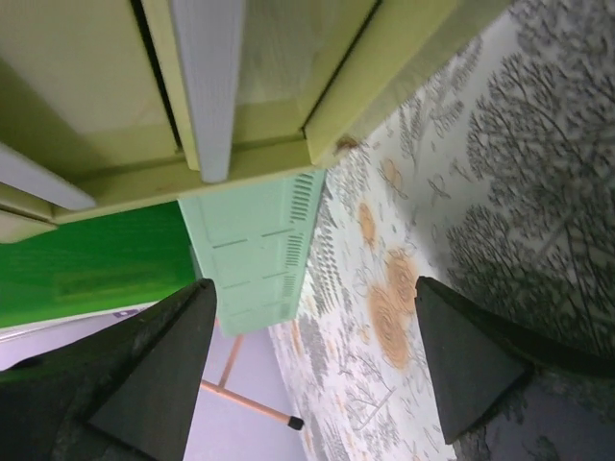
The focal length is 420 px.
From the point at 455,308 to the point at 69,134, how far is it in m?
0.143

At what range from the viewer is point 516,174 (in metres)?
0.104

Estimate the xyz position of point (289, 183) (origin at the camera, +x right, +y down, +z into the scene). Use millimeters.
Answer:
(-11, -29, 257)

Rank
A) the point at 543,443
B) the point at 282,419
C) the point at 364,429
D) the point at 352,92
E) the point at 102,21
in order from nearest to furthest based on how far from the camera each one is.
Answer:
the point at 543,443 → the point at 102,21 → the point at 352,92 → the point at 364,429 → the point at 282,419

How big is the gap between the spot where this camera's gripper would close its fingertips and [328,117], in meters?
0.077

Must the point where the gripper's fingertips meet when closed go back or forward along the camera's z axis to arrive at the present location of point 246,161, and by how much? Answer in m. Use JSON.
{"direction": "forward", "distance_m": 0.065}

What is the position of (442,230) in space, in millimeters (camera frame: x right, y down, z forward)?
(48, 0, 145)

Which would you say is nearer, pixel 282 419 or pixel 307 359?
pixel 307 359

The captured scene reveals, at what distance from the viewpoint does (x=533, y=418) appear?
0.067 metres

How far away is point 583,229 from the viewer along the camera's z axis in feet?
0.291

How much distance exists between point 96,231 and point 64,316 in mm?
86

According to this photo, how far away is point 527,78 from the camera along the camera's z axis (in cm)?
9.5

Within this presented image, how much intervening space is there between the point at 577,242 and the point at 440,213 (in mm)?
55

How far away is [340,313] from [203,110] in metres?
0.219

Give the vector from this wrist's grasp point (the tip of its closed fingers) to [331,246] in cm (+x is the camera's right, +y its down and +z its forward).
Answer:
(1.4, -0.9, 13.8)

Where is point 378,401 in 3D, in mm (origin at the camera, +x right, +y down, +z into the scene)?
(45, 110, 264)

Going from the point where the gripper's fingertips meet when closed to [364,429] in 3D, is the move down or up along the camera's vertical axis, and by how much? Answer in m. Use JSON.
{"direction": "down", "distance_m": 0.132}

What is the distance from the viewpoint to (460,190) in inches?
5.10

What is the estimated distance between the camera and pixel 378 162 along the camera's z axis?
183 mm

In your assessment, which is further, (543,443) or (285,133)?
(285,133)

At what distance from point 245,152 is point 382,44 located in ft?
0.351

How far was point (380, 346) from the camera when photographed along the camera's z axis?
236 mm

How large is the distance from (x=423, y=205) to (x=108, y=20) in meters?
0.113

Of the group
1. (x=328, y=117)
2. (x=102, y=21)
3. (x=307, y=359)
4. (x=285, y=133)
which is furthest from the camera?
(x=307, y=359)

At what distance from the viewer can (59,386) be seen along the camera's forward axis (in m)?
0.061

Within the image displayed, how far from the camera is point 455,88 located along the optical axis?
121mm
